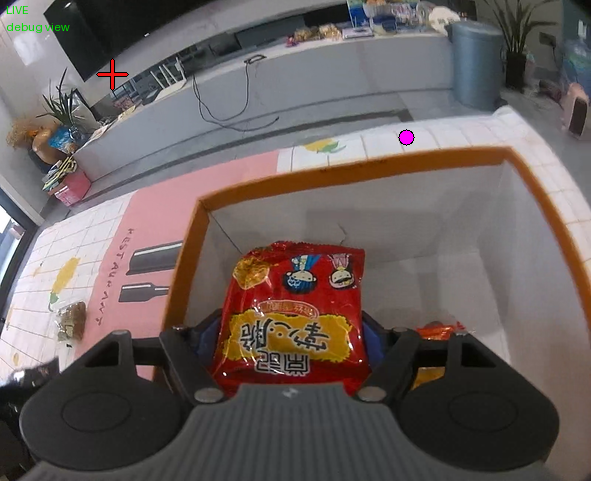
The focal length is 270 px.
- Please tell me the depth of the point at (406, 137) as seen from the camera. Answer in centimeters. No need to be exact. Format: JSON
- {"answer_cm": 32}
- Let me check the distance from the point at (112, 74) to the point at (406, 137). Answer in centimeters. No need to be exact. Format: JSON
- {"answer_cm": 194}
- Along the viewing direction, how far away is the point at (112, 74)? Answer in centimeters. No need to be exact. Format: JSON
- {"answer_cm": 127}
